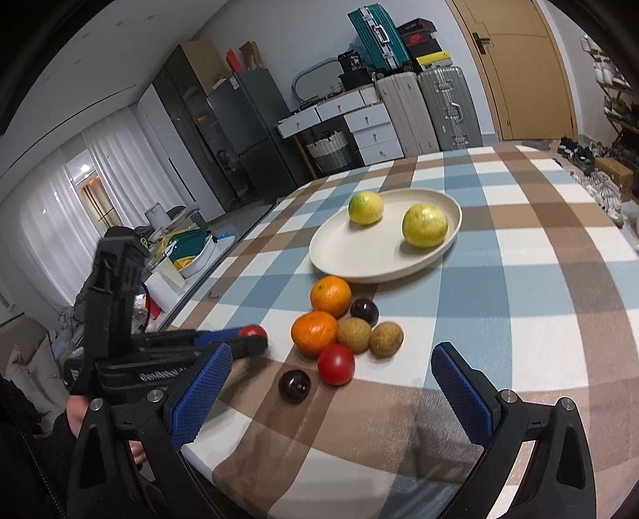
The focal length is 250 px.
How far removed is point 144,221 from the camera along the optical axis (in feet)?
8.798

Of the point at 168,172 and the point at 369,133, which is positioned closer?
the point at 369,133

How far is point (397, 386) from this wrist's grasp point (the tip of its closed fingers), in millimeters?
72

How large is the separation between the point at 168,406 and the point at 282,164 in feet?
7.861

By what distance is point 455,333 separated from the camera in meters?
0.174

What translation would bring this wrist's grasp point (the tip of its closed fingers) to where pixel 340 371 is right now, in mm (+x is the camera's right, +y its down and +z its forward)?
(6, 32, 40)

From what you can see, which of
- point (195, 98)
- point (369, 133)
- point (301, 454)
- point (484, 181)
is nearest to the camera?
point (301, 454)

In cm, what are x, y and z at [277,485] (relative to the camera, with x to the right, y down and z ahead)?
(-3.9, 15.3, 12.8)

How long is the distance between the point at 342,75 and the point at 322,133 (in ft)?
2.435

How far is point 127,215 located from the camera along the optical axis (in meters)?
2.444

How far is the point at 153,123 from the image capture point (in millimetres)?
2259

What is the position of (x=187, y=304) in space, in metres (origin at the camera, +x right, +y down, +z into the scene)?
(-0.281, 0.054, 0.419)

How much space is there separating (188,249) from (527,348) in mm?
1012

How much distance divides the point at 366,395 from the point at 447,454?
0.250 ft

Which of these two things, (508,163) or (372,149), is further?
(372,149)

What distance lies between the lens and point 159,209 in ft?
4.441

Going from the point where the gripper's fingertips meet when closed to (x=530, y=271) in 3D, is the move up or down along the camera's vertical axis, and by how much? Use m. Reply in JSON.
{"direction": "up", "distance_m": 0.041}

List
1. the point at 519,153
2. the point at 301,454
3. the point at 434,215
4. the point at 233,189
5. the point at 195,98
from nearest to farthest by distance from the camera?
the point at 301,454
the point at 434,215
the point at 519,153
the point at 195,98
the point at 233,189

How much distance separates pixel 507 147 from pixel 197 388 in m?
0.666

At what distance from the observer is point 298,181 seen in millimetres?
2275

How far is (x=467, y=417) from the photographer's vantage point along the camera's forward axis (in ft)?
0.231

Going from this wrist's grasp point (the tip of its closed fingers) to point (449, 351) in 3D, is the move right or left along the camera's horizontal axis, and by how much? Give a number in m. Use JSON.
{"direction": "right", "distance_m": 0.053}

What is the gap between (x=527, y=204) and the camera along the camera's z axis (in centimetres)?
24.4

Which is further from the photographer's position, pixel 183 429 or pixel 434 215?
pixel 434 215

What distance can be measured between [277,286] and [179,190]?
372.8 centimetres

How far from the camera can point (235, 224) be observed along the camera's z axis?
267.9 cm

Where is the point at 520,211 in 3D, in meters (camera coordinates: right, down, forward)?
(0.245, -0.085, 0.241)
